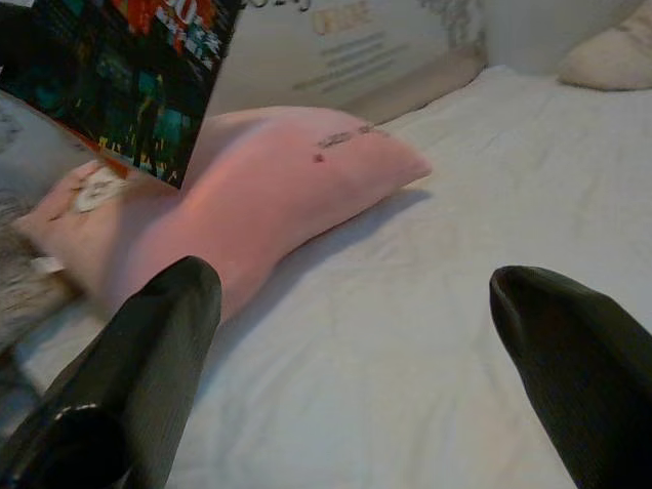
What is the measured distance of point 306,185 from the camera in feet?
1.329

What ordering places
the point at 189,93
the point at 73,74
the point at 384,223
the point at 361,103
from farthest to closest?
the point at 361,103 → the point at 384,223 → the point at 189,93 → the point at 73,74

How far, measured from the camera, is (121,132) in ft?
0.957

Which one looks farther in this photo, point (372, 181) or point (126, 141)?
point (372, 181)

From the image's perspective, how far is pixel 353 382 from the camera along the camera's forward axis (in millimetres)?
318

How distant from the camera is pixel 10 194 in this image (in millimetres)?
464

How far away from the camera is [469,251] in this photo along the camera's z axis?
44.4cm

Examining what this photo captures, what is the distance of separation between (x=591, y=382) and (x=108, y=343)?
0.256 ft

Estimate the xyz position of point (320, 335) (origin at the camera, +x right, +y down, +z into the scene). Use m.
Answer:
(-0.005, 0.080, 0.364)

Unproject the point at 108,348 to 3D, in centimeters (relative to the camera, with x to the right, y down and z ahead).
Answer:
(-3.4, 1.6, 6.4)

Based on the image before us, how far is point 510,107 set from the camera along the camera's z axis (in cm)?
86.6

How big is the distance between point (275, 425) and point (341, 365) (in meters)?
0.068

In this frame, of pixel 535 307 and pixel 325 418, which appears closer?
pixel 535 307

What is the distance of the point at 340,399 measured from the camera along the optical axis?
1.009 feet

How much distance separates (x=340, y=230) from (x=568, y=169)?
13.51 inches

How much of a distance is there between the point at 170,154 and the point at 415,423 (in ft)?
0.897

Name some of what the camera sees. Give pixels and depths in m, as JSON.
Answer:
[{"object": "pink pillow", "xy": [284, 194], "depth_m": 0.392}]

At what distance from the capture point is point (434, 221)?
0.510 m
